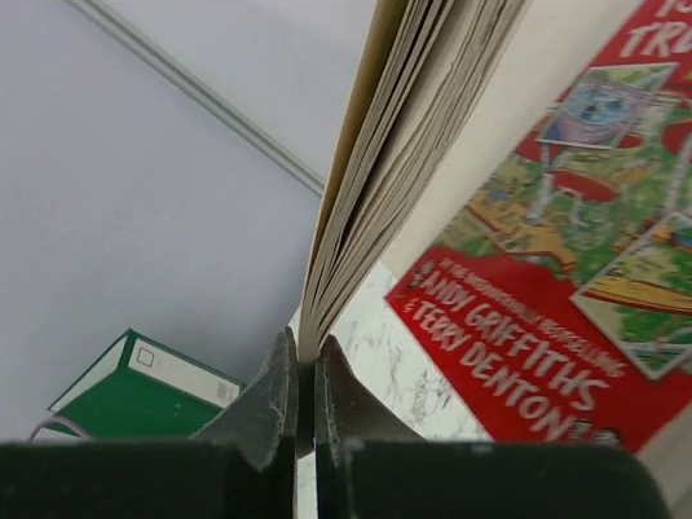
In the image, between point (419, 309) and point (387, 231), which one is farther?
point (419, 309)

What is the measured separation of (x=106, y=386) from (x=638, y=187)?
72.5 cm

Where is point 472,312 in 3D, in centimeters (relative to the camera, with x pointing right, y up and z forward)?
(4.6, -2.0, 18.8)

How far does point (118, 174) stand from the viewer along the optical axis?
2.823ft

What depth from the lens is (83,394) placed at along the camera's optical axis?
0.734 m

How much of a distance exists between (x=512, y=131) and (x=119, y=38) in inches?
30.58

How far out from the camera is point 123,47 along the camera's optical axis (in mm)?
834

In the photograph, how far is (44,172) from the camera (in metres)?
0.803

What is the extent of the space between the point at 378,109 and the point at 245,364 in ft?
3.270

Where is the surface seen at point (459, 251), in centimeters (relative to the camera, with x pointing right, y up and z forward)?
(4.7, 0.3, 21.4)

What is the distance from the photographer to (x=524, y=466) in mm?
34

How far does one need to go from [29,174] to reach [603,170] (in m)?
0.866

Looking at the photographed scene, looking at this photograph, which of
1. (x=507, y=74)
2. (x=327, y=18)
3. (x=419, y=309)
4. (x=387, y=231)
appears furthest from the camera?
(x=327, y=18)

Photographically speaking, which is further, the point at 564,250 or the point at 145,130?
the point at 145,130

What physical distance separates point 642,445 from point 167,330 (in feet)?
3.046

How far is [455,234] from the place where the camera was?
22.2cm

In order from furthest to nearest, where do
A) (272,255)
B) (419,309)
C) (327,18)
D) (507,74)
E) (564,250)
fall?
(272,255) > (327,18) > (507,74) > (419,309) > (564,250)

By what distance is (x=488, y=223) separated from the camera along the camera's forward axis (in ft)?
0.690

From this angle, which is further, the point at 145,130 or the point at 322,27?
the point at 145,130

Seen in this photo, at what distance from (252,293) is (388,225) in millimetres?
935

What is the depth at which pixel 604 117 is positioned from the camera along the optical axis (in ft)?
0.638

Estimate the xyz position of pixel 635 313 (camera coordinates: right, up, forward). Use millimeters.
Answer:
(78, -15, 140)

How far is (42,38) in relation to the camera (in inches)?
30.47
